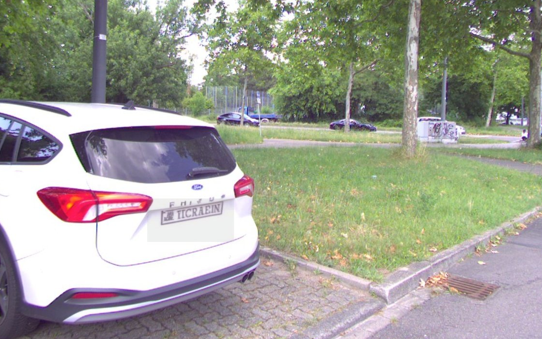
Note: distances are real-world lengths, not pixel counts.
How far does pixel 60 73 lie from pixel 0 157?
69.5ft

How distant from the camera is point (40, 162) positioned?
2934 mm

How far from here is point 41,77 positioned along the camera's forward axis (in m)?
21.0

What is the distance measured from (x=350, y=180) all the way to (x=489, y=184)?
273 centimetres

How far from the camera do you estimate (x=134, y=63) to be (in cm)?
2368

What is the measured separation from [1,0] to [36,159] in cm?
1240

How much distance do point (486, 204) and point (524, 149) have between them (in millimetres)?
15806

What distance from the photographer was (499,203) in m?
7.90

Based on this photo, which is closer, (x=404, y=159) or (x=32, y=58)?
(x=404, y=159)

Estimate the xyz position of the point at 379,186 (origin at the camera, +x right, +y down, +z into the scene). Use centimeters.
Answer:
(186, 27, 867)

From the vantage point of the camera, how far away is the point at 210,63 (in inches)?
1731

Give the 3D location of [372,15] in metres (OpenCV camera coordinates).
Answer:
(3.86, -5.67, 18.31)

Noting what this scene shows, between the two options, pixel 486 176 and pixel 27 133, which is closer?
pixel 27 133

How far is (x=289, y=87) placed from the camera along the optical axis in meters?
65.0

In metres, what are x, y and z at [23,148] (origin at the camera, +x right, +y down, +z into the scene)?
(-1.67, -0.13, 3.08)

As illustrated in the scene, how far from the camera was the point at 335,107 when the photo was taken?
211ft

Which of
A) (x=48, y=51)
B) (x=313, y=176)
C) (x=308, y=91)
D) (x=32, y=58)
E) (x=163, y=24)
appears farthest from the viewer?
(x=308, y=91)

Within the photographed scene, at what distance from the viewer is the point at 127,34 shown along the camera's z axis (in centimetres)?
2537

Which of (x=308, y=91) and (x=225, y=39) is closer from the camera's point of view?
(x=225, y=39)

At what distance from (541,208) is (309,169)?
397 centimetres

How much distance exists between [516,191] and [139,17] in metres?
22.4

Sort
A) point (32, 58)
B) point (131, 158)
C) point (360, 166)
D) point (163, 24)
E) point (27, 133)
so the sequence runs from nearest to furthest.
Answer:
point (131, 158), point (27, 133), point (360, 166), point (32, 58), point (163, 24)

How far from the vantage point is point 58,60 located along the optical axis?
79.8 feet
